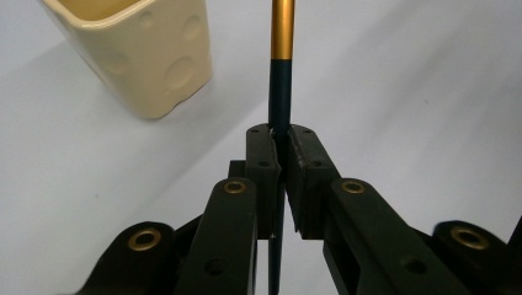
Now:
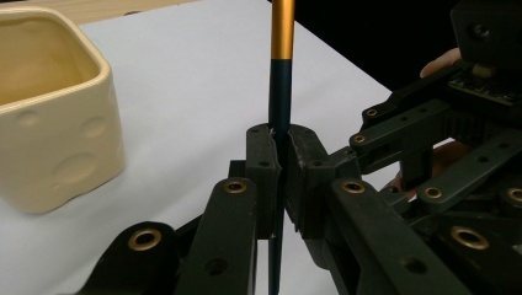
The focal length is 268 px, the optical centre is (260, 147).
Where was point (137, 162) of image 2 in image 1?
[221, 68]
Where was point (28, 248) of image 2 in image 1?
[156, 147]
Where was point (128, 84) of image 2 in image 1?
out of view
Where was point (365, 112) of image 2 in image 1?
moved
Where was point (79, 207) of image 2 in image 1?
[183, 112]
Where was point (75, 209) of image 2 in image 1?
[181, 114]
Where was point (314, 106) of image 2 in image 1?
out of view
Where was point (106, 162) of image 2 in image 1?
[200, 67]
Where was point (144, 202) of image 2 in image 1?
[236, 103]
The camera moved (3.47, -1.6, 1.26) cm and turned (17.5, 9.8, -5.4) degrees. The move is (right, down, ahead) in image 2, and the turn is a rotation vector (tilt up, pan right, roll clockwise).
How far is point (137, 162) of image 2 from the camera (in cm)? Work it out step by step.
Same point in image 1: (221, 68)
Lens distortion: small
Corrected for the turn = (221, 68) rotated by (-17.5, -9.8, 5.4) degrees = (179, 145)
Parallax in x = 179 - 137 = 42 px
Pixels from centre = 179 - 260 = -81 px
Depth = (focal length * move right - pixels from centre * move ahead) / parallax = (268 * 3.47 - (-81) * 1.26) / 42 = (929.96 - (-102.06)) / 42 = 1032.02 / 42 = 24.6 cm
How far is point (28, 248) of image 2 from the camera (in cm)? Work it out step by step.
Same point in image 1: (156, 147)
Lens distortion: small
Corrected for the turn = (156, 147) rotated by (-17.5, -9.8, 5.4) degrees = (89, 222)
Parallax in x = 89 - 28 = 61 px
Pixels from centre = 89 - 260 = -171 px
Depth = (focal length * move right - pixels from centre * move ahead) / parallax = (268 * 3.47 - (-171) * 1.26) / 61 = (929.96 - (-215.46)) / 61 = 1145.42 / 61 = 18.8 cm
